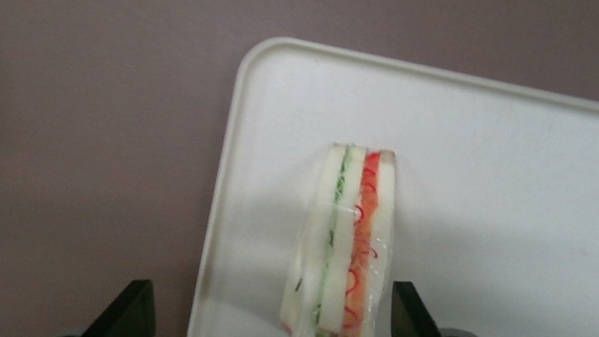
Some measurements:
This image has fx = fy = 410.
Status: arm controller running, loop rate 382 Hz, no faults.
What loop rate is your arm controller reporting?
My arm controller is reporting a loop rate of 382 Hz.
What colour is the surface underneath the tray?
Brownish grey
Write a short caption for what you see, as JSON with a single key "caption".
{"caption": "A wrapped sandwich on a white tray, seen from above"}
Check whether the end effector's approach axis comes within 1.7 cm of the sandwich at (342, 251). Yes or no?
No
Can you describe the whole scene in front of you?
I'm looking down at a white tray with rounded corners and a raised rim, resting on a plain brownish surface. A sandwich in clear wrapping, with layers of white, green and red, lies on the tray. Two dark gripper fingers show at the bottom edge of the view.
